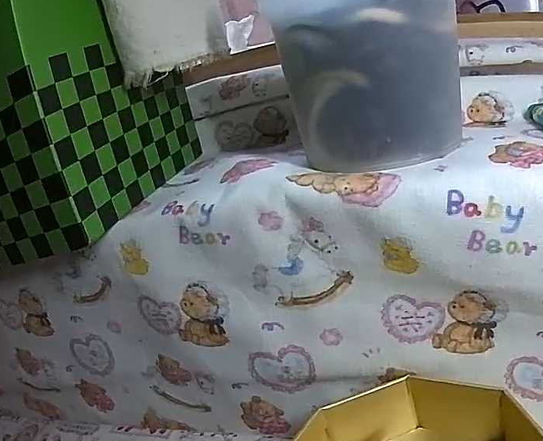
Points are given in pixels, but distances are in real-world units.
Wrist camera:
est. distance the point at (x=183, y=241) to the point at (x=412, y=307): 11 cm
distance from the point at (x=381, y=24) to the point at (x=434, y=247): 10 cm
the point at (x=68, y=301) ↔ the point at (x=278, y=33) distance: 19 cm
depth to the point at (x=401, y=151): 20 cm
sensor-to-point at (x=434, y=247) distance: 19 cm
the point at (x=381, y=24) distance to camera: 18 cm
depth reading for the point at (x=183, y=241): 23 cm
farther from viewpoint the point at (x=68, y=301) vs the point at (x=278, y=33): The point at (x=68, y=301)
